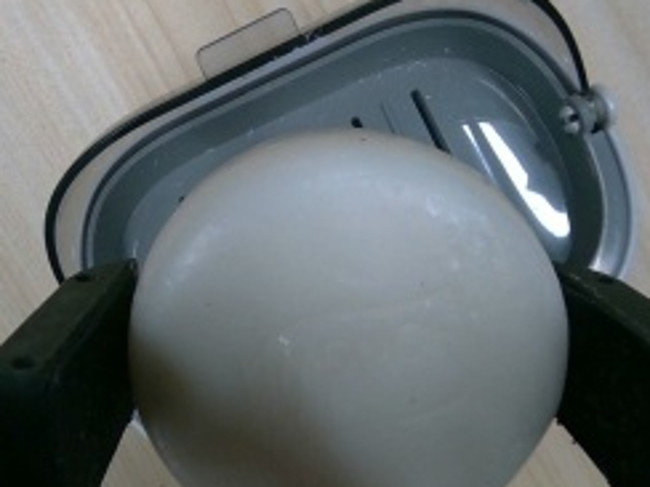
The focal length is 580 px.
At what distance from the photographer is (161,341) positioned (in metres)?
0.074

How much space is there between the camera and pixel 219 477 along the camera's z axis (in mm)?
75

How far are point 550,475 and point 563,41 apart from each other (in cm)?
14.1

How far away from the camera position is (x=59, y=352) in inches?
2.57

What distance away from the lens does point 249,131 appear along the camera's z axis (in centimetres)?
17.3

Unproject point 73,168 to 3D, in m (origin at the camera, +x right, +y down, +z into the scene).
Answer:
(-0.077, -0.023, 0.173)

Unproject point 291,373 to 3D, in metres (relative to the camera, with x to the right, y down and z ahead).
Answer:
(-0.004, 0.016, 0.071)

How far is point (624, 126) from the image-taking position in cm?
18.0

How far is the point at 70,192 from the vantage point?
172mm

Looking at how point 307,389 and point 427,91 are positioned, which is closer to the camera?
point 307,389

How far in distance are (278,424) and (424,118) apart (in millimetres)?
123

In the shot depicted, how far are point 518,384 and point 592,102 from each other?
4.82 inches

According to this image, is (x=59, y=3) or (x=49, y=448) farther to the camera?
(x=59, y=3)

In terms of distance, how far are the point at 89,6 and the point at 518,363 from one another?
15.4 cm

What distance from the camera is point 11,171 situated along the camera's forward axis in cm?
17.3

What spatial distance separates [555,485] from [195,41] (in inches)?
7.41

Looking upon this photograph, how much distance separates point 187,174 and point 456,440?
12.5cm

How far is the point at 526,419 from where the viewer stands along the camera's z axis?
0.077 meters

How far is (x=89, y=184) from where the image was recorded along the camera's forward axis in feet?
0.562

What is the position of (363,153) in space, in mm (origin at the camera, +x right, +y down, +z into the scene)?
(5, -12, 75)

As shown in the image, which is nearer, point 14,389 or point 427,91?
point 14,389
